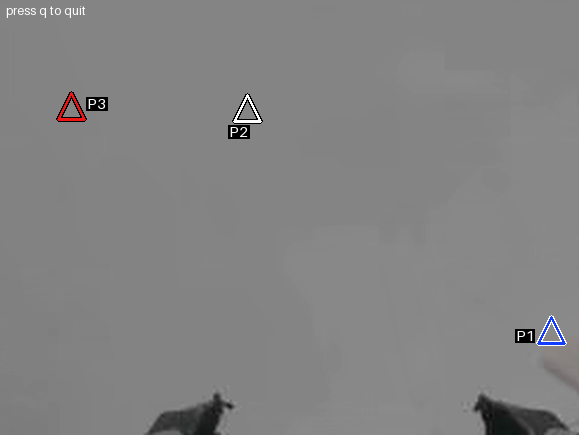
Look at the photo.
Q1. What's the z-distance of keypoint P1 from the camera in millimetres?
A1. 662

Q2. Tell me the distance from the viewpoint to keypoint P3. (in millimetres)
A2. 629

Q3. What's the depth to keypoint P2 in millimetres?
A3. 632

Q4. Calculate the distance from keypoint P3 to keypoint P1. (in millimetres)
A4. 505

